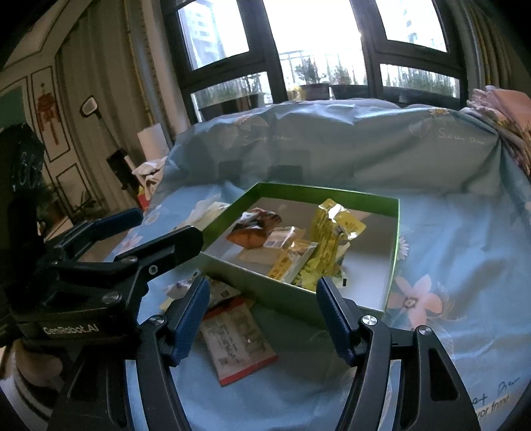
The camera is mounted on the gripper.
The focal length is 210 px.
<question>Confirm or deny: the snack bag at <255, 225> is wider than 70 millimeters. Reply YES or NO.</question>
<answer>NO</answer>
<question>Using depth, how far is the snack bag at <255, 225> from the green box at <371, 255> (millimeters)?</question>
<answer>180</answer>
